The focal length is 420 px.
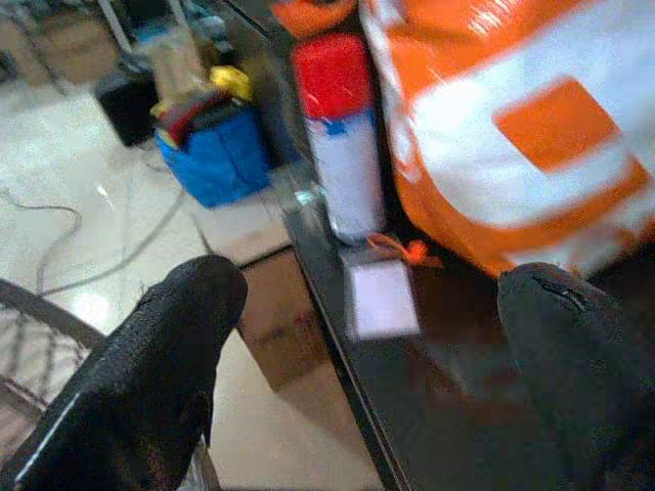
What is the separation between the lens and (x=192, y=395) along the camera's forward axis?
0.244 ft

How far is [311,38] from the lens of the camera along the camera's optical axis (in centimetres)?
38.5

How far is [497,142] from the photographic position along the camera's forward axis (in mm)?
279

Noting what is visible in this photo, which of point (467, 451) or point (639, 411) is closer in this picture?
point (639, 411)

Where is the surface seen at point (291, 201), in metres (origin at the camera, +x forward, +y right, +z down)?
(0.553, -0.051, -0.061)

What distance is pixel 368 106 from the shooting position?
1.192 ft

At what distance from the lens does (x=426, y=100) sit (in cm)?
29.3

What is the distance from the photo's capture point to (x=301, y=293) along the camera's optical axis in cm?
86.9

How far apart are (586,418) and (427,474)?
0.25 metres

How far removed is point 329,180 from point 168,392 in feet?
1.19

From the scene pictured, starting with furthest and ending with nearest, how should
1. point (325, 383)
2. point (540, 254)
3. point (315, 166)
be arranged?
point (325, 383), point (315, 166), point (540, 254)

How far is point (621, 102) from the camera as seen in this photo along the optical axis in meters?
0.27

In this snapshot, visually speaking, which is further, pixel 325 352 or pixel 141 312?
pixel 325 352

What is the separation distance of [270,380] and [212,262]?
91.1 cm

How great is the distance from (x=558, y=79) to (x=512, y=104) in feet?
0.10

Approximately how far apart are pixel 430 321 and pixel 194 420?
0.31 meters

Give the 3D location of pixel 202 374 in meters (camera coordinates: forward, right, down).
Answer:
(0.078, -0.024, 0.024)

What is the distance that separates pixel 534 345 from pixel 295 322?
79.7cm

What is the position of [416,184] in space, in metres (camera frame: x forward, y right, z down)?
(0.356, 0.073, -0.053)

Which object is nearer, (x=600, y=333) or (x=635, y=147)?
(x=600, y=333)

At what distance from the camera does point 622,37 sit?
0.803 feet

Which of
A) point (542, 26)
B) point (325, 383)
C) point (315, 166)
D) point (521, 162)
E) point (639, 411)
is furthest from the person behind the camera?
point (325, 383)

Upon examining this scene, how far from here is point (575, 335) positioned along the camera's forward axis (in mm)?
71
